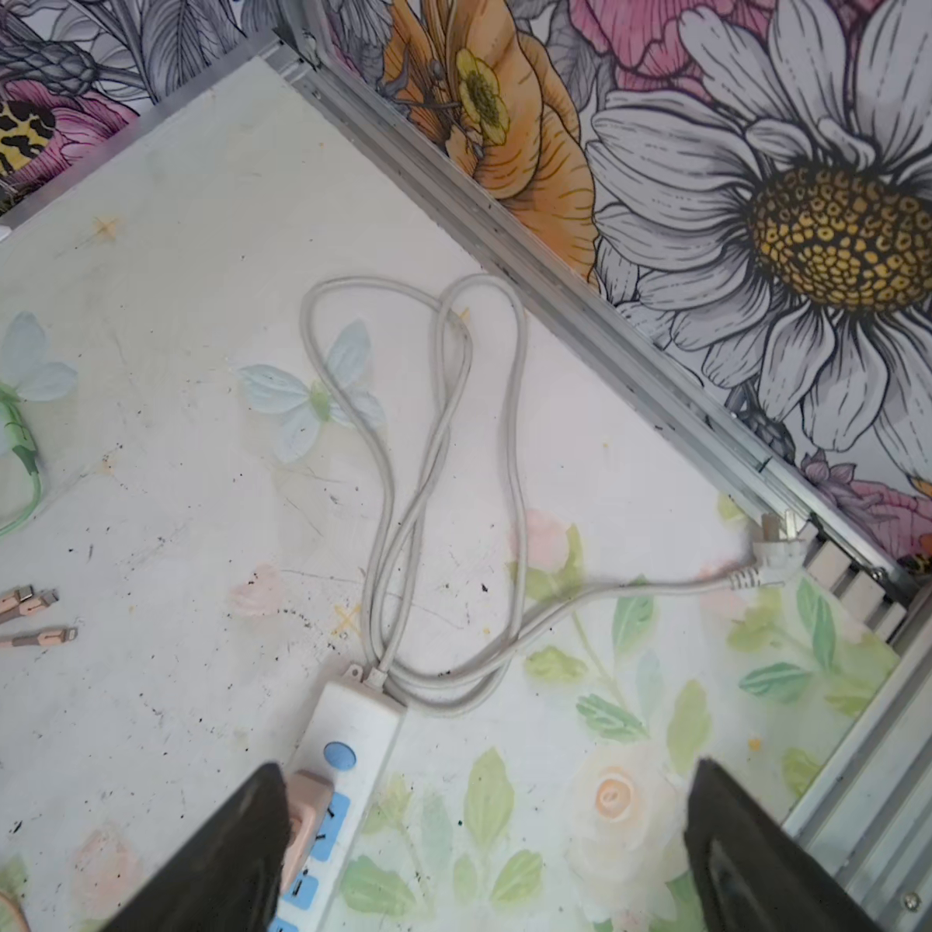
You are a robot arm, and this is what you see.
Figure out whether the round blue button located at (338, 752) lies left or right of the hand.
left
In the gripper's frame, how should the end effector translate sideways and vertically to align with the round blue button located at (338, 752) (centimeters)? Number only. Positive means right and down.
[-8.6, 18.2]
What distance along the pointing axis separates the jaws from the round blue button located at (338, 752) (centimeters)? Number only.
15.3
